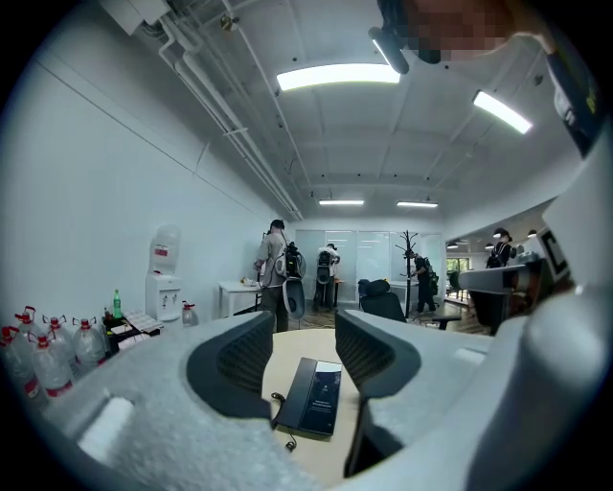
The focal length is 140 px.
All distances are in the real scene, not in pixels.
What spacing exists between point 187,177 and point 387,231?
5205 millimetres

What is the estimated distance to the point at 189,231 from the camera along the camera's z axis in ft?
5.030

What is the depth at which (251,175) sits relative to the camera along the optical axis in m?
2.797

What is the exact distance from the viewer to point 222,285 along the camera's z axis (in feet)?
5.593

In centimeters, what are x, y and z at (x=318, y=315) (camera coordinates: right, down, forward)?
(27.8, 165.9, 309.9)

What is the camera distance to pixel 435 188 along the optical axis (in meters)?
3.358

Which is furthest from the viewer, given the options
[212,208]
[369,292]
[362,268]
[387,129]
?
[362,268]

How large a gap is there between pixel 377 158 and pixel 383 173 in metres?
0.650

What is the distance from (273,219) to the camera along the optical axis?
393.4 centimetres

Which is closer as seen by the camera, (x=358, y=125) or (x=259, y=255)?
(x=259, y=255)

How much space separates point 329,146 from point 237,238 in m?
2.662

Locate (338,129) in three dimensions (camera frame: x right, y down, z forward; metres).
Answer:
(0.652, -2.283, 2.454)

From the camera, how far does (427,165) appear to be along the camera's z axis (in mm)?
2881

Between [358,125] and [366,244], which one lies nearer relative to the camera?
[358,125]

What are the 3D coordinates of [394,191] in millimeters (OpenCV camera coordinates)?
(2829, -1658, 4101)

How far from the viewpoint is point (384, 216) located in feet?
14.963

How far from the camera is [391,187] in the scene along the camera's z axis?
3750mm

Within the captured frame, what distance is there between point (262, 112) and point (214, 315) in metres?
3.554

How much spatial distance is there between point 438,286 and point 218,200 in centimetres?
621.7

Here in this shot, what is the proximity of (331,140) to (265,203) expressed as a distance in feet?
6.890

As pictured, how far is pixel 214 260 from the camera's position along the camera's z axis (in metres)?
1.965

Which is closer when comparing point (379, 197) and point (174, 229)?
point (174, 229)

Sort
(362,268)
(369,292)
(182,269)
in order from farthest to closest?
(362,268)
(182,269)
(369,292)
